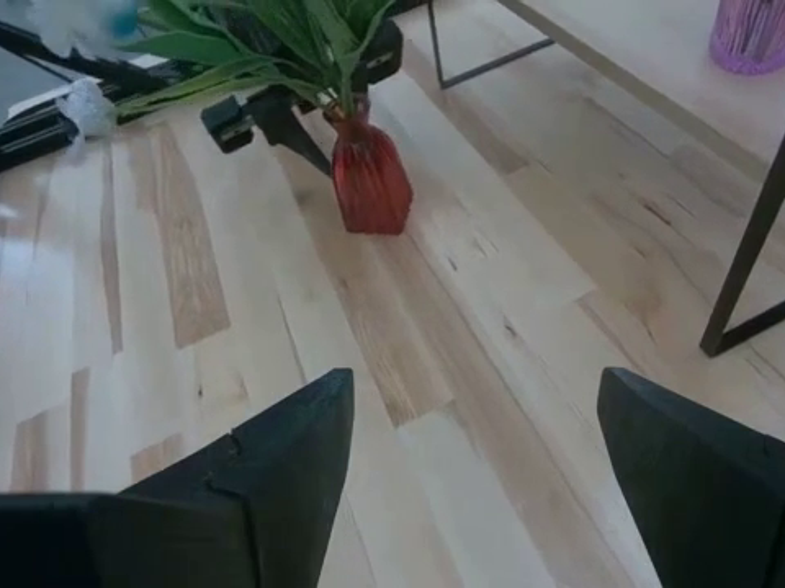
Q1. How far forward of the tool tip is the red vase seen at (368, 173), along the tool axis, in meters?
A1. Around 0.340 m

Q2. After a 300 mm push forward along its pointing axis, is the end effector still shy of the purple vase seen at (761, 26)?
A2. No

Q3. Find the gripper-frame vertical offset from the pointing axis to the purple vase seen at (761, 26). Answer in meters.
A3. 0.090 m up

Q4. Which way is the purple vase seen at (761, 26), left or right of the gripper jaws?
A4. Right

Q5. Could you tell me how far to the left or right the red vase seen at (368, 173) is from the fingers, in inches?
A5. 2.3 in left

